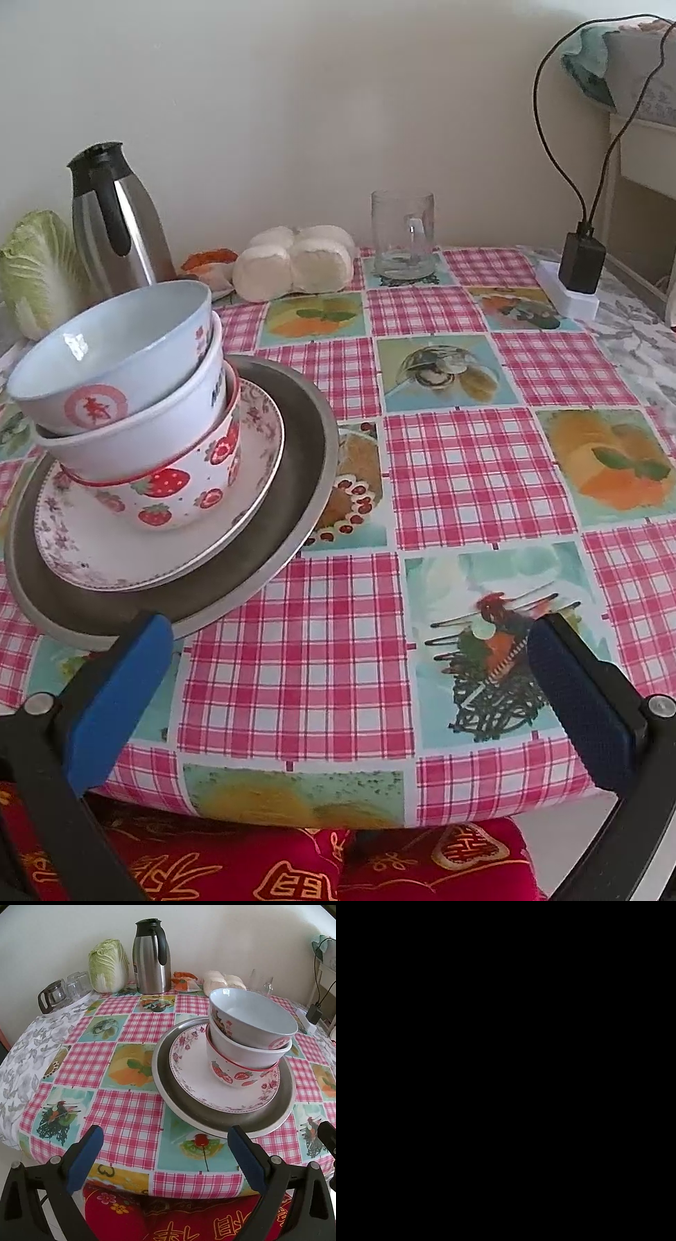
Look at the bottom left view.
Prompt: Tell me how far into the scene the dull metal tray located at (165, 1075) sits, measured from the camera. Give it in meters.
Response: 0.212

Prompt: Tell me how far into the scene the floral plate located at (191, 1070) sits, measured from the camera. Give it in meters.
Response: 0.245

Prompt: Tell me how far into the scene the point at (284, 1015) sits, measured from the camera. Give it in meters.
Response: 0.156

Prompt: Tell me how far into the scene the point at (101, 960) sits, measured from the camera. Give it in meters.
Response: 0.391

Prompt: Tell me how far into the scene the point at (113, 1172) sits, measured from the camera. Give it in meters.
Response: 0.179

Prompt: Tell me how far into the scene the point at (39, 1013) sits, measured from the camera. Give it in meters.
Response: 0.558

